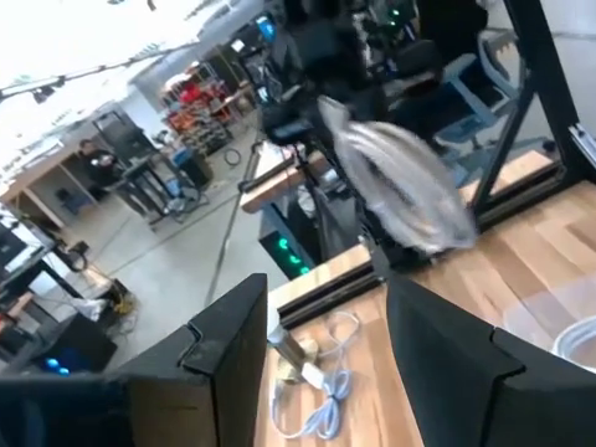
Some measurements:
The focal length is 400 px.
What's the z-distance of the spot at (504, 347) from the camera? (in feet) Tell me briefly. 0.2 ft, roughly.
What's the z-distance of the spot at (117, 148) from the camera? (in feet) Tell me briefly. 19.4 ft, roughly.
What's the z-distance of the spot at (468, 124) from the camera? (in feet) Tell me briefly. 6.8 ft, roughly.
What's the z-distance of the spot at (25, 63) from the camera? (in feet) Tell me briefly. 15.6 ft, roughly.
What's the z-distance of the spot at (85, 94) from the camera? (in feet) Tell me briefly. 17.7 ft, roughly.
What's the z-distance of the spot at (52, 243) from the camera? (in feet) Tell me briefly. 14.6 ft, roughly.
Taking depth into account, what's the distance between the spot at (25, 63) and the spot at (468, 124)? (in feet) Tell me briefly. Approximately 16.8 ft.
